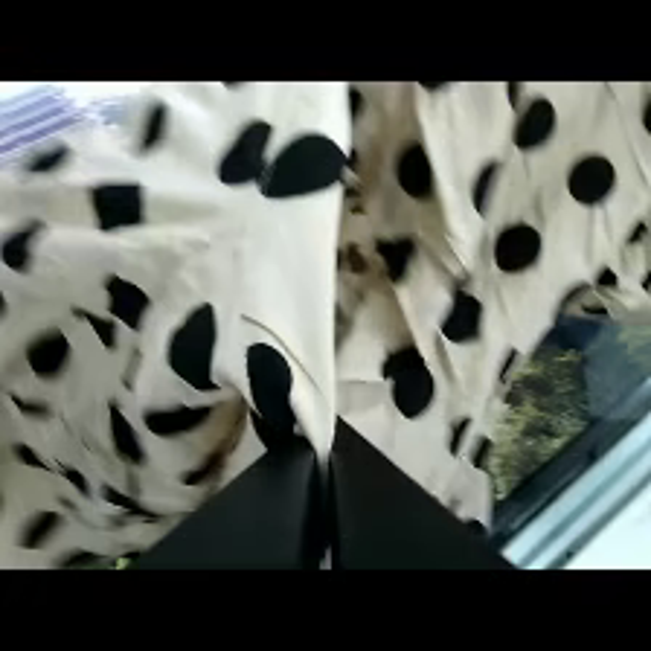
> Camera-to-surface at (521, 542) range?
0.536 metres
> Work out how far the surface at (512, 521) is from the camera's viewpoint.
0.543 metres
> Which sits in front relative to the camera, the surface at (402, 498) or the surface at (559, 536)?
the surface at (402, 498)
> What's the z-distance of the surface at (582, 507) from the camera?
0.556 metres
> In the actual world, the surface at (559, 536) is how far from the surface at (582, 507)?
0.033 metres
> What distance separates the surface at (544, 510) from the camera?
0.550 metres
